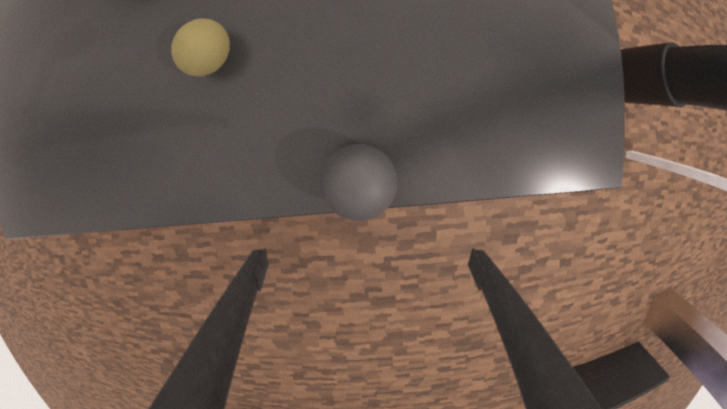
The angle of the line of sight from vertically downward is 17°.
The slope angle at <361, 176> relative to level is 22°.
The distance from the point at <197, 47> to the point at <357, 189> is 184 mm.
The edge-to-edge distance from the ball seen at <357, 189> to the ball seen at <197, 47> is 137 mm.
